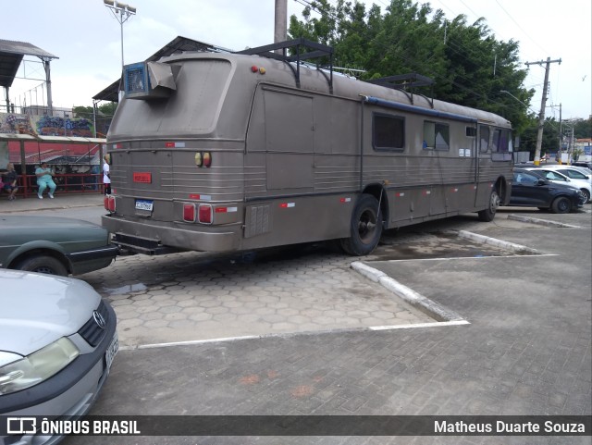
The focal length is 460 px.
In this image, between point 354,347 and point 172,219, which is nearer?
point 354,347

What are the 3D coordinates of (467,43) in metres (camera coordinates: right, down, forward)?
(9.10, -9.47, 24.27)

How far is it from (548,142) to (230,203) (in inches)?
3253

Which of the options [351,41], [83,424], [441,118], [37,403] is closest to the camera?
[37,403]

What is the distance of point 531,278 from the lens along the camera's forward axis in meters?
6.98

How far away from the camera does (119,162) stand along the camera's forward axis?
22.0 ft

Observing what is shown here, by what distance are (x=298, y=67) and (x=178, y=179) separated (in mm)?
2299

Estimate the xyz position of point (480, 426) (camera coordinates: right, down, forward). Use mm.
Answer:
(1264, 1400, 3133)

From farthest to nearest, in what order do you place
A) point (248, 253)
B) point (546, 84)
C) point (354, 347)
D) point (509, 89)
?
point (546, 84) > point (509, 89) > point (248, 253) > point (354, 347)

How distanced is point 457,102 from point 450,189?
51.9 ft

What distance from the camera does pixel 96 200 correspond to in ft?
59.1

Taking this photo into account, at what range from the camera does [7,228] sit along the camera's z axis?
5012 mm

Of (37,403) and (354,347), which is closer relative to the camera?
(37,403)

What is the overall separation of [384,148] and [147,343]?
5577mm

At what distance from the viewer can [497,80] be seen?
993 inches

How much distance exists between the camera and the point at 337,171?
7.29m

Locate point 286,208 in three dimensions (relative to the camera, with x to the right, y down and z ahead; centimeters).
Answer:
(-14, -19, 643)

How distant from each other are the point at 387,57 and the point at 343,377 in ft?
58.5

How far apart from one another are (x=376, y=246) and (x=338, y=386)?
5.97 meters

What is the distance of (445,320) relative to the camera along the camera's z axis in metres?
5.04

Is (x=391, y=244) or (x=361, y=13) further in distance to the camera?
(x=361, y=13)

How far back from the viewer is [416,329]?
15.4ft

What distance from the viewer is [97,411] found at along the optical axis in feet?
10.4
